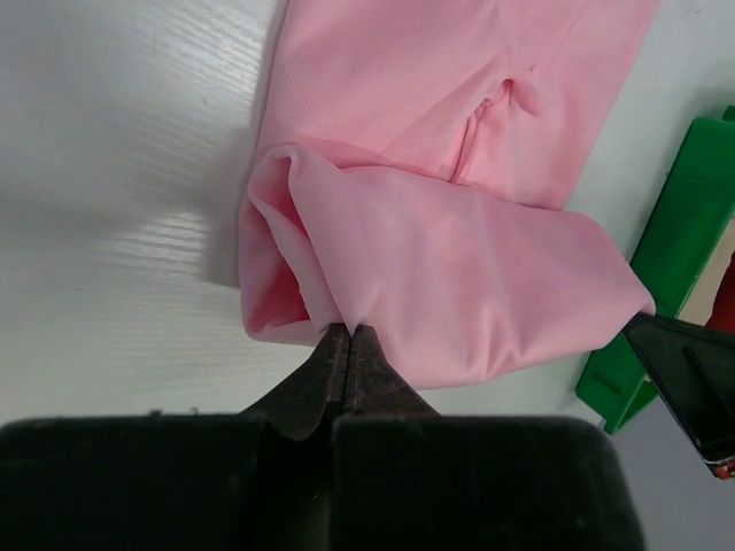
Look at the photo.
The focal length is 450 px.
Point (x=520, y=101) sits 22.8 centimeters from the camera.
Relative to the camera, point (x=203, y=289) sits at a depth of 18.1 centimeters.
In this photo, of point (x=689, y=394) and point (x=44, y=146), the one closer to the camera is point (x=44, y=146).
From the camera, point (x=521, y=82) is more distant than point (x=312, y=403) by 13.7 centimeters.
